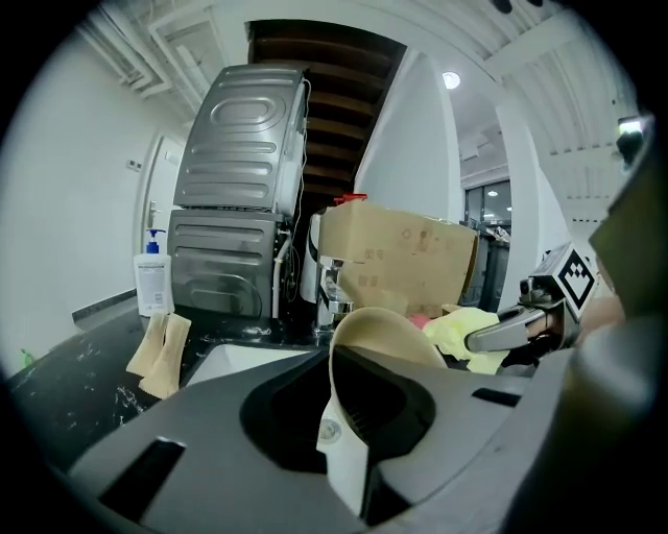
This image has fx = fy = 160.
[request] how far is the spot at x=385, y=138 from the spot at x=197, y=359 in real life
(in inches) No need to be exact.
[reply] 77in
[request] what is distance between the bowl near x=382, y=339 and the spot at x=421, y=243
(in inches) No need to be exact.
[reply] 15in
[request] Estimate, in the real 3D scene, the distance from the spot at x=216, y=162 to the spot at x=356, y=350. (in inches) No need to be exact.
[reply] 31in
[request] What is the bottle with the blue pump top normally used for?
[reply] It is normally used for dispensing a liquid such as soap or lotion.
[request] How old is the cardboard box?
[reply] I can't tell the box's age from the photo.
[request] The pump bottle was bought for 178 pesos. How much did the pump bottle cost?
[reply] The pump bottle cost 178 pesos.
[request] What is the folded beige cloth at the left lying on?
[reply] It is lying on the black countertop with white marks.
